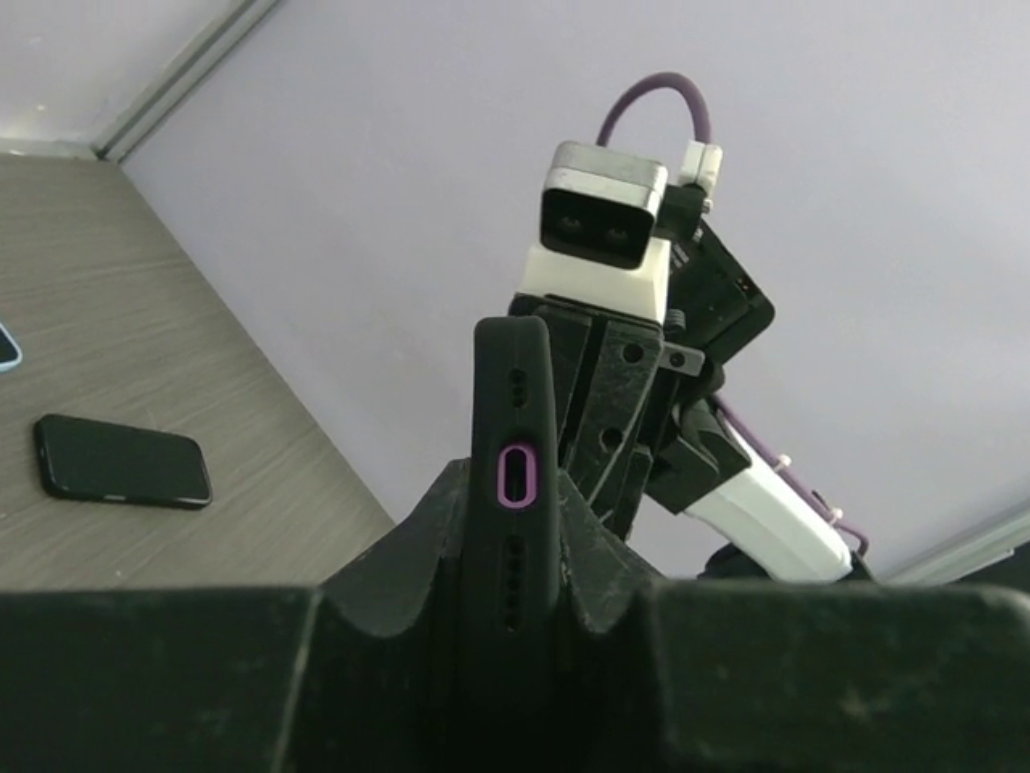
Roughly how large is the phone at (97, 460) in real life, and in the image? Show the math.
Real size ≈ 14.9 cm
Edges: (38, 454), (206, 471)
Size in pixels = √((206 − 38)² + (471 − 454)²) = 169 px
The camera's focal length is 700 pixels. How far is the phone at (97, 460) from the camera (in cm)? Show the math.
Depth = focal length × real size / size in pixels = 700 × 14.9 / 169 = 61.7 cm
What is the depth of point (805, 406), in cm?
84.7
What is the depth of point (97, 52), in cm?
72.0
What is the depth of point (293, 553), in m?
0.723
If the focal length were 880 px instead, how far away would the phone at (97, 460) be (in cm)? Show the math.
Depth = focal length × real size / size in pixels = 880 × 14.9 / 169 = 77.6 cm
